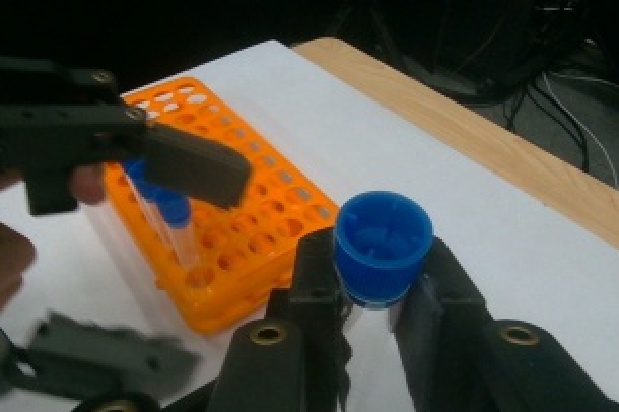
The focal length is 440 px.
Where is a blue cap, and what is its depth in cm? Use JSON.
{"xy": [382, 230], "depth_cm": 8.8}
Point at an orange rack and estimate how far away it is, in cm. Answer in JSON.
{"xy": [248, 236], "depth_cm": 29.2}
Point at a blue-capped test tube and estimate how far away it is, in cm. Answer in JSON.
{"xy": [185, 246], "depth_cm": 24.1}
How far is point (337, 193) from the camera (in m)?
0.387
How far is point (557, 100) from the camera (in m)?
1.637
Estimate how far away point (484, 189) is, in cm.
39.3
